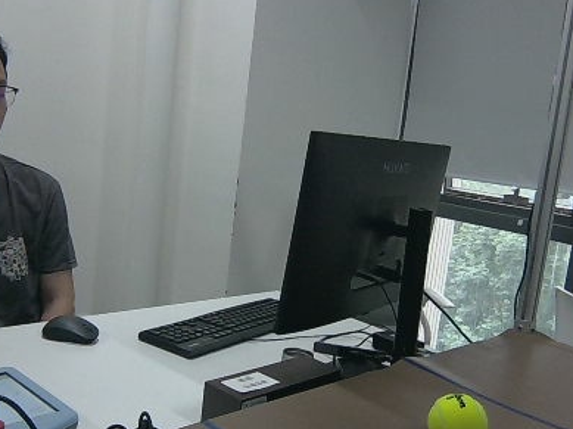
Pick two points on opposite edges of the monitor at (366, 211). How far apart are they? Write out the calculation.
Actual size ≈ 31.3 cm
Edges: (348, 316), (379, 139)
Size in the image = sqrt((379 - 348)^2 + (316 - 139)^2) = 180 px
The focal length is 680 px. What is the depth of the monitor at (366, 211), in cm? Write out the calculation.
Depth = focal length * actual size / size in the image = 680 * 31.3 / 180 = 118.2 cm
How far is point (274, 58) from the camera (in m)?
2.44
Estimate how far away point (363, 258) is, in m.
1.19
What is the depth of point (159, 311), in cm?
154.8
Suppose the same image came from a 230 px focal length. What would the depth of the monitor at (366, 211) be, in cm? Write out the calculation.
Depth = focal length * actual size / size in the image = 230 * 31.3 / 180 = 40.0 cm
